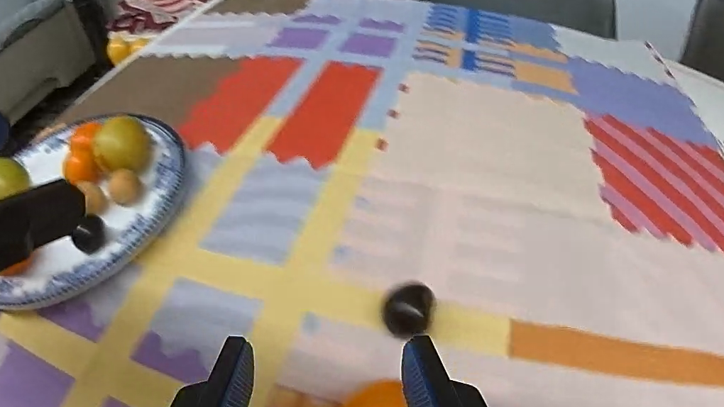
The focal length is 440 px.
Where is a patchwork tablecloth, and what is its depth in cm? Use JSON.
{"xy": [463, 182], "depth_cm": 31.1}
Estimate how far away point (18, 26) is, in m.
1.36
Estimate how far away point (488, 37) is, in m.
0.51
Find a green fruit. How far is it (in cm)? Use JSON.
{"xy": [3, 179], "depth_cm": 27.4}
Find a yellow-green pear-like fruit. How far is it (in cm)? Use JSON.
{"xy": [121, 143], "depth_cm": 29.8}
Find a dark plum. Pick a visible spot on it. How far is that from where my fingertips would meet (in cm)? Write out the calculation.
Where the fingertips would meet: at (331, 351), depth ≈ 12.9 cm
Dark plum: at (410, 308), depth ≈ 21.4 cm
Ahead = object depth − fingertip depth = 21.4 − 12.9 = 8.5 cm
Right of the fingertips ≈ 4.0 cm
Down from the fingertips ≈ 0.2 cm
Straight-line distance = √(ahead² + right² + down²) = √(8.5² + 4.0² + 0.2²) = 9.4 cm
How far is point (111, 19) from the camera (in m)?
1.68
